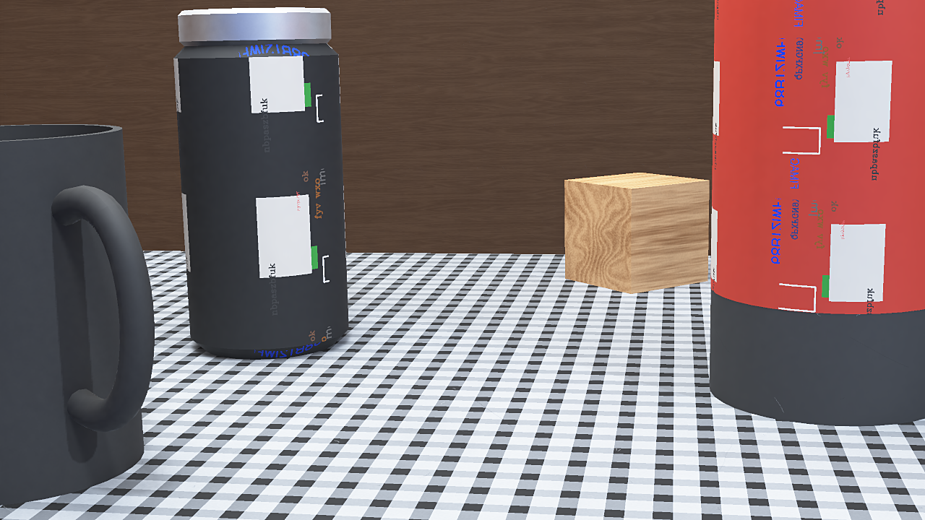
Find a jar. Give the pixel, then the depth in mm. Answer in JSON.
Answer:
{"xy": [261, 181], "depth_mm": 520}

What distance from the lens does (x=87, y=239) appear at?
37.8 centimetres

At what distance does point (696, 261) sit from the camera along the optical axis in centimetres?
68.3

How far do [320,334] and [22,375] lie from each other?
0.612 ft

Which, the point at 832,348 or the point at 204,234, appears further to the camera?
the point at 204,234

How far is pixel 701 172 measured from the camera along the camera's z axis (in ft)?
11.563

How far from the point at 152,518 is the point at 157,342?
0.222 metres

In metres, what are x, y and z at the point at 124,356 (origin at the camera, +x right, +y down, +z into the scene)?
(-0.096, 0.028, 0.354)

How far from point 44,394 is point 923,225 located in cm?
29.2

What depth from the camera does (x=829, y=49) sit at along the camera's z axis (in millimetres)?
411

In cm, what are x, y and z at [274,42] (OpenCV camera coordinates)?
(-7.8, -9.0, 51.6)

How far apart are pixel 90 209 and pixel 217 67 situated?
17.1 centimetres

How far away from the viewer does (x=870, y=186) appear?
1.365 ft

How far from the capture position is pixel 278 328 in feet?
1.745

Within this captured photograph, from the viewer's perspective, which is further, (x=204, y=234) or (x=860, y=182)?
(x=204, y=234)

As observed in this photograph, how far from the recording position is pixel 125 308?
351 millimetres

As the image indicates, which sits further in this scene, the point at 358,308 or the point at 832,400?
the point at 358,308

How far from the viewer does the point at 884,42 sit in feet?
1.338
